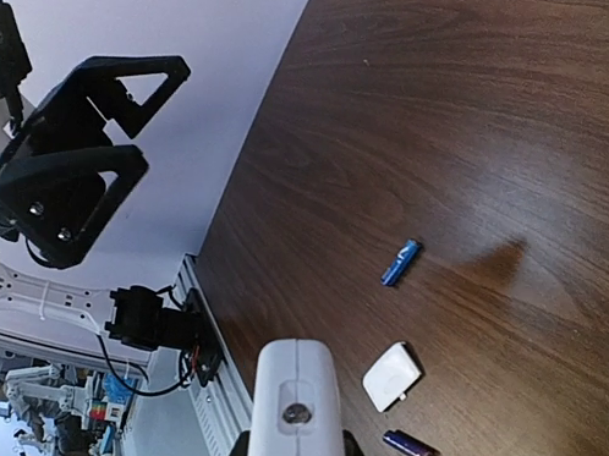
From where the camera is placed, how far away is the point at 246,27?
0.678 m

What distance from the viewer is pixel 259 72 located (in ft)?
2.347

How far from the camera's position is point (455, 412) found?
244 millimetres

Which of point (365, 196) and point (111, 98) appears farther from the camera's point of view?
point (365, 196)

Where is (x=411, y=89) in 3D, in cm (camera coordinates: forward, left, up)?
(37.3, -10.3, 13.1)

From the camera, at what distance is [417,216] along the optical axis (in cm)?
32.7

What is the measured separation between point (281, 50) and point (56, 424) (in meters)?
3.596

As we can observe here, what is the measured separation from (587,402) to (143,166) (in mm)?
258

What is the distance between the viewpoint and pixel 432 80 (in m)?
0.352

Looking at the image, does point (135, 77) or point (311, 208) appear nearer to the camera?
point (311, 208)

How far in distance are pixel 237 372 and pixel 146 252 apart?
1.159ft

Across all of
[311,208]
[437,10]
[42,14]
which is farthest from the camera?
[42,14]

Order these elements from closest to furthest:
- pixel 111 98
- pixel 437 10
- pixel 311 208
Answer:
pixel 111 98, pixel 437 10, pixel 311 208

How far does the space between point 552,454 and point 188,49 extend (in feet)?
2.385

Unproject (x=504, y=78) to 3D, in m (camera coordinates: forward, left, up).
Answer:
(0.282, -0.155, 0.115)

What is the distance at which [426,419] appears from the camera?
0.856 feet

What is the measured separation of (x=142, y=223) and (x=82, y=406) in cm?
96.8

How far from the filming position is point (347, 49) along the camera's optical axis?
49.4 centimetres

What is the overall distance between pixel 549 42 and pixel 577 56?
0.099 ft

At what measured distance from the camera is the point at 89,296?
1.698 ft

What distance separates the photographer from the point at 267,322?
1.571ft

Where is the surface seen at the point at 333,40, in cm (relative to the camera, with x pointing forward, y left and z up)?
(53.6, -4.1, 25.9)

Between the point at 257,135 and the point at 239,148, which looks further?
the point at 239,148
